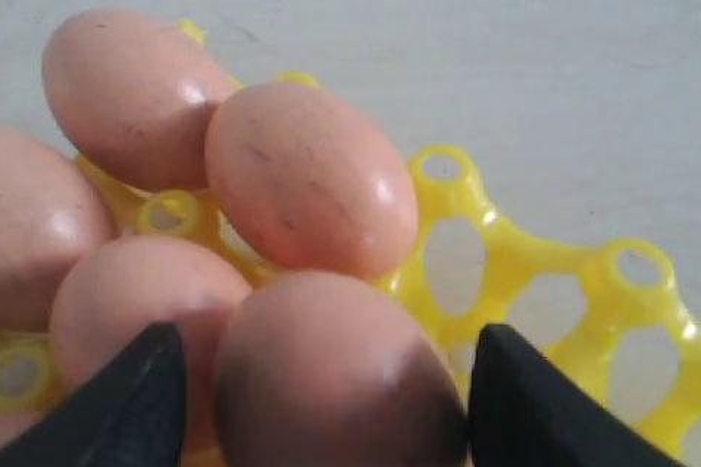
| the brown egg at [337, 423] offset left or right | 0.1 cm to the right. |
